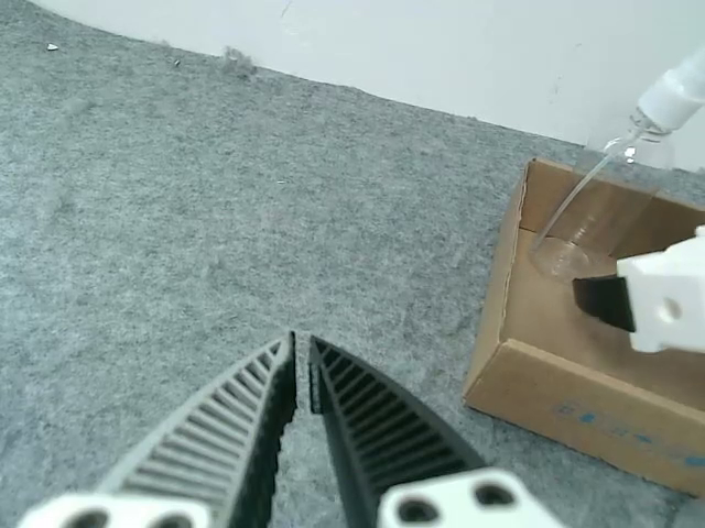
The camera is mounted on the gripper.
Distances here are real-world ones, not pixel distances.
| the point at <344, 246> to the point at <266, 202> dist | 6.8 cm |
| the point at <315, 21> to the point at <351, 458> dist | 45.1 cm |
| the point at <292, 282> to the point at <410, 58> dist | 26.2 cm |
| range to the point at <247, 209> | 35.5 cm |
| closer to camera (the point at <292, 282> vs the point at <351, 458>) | the point at <351, 458> |
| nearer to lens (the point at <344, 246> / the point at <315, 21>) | the point at <344, 246> |
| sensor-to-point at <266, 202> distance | 36.1 cm |
